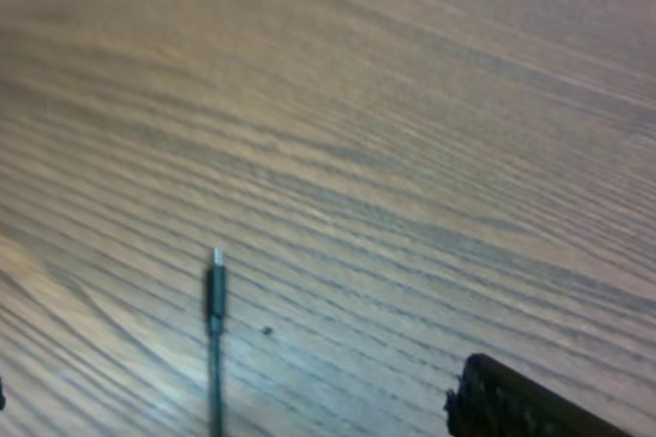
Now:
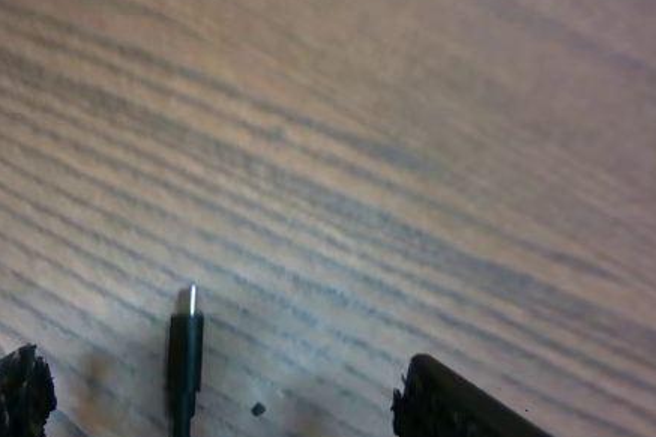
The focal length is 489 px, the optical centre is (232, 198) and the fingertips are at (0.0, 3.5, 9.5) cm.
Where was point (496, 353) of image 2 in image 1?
[438, 288]
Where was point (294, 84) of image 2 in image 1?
[283, 112]
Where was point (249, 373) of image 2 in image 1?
[259, 307]
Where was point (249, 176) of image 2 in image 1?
[253, 177]
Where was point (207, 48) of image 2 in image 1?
[219, 92]
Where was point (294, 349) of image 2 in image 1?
[290, 290]
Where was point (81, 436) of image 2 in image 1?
[146, 351]
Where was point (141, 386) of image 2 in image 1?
[186, 319]
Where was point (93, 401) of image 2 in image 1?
[154, 329]
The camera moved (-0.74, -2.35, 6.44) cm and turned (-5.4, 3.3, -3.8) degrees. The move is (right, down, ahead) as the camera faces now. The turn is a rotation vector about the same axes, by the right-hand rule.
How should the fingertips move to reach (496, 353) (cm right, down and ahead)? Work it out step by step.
In image 1: (438, 288)
Lens distortion: small
Without the rotation = (438, 288) rotated by (5.4, -3.3, 3.8) degrees = (398, 252)
Disparity in y = 252 - 353 = -101 px
Pixels from centre = 252 - 198 = 54 px
Depth = (focal length * move down - pixels from centre * move ahead) / disparity = (489 * (-2.35) - 54 * 6.44) / (-101) = (-1149.15 - 347.76) / (-101) = -1496.91 / (-101) = 14.8 cm
Right of the camera = (x - centre x) * depth / focal length = (496 - 232) * 14.8 / 489 = 8.0 cm
Down from the camera = (y - centre y) * depth / focal length = (353 - 198) * 14.8 / 489 = 4.7 cm
Offset = (right, down, depth) - fingertips = (8.0, 4.7, 14.8) - (0.0, 3.5, 9.5) = (8.0, 1.2, 5.3) cm
Is that point where the fingertips would close? no
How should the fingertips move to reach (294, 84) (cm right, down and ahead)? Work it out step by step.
In image 1: (283, 112)
Lens distortion: small
Without the rotation = (283, 112) rotated by (5.4, -3.3, 3.8) degrees = (263, 67)
Disparity in x = 263 - 294 = -31 px
Pixels from centre = 263 - 232 = 31 px
Depth = (focal length * move right - pixels from centre * move ahead) / disparity = (489 * (-0.74) - 31 * 6.44) / (-31) = (-361.86 - 199.64) / (-31) = -561.5 / (-31) = 18.1 cm
Right of the camera = (x - centre x) * depth / focal length = (294 - 232) * 18.1 / 489 = 2.3 cm
Down from the camera = (y - centre y) * depth / focal length = (84 - 198) * 18.1 / 489 = -4.2 cm
Offset = (right, down, depth) - fingertips = (2.3, -4.2, 18.1) - (0.0, 3.5, 9.5) = (2.3, -7.7, 8.6) cm
Is that point where the fingertips would close? no
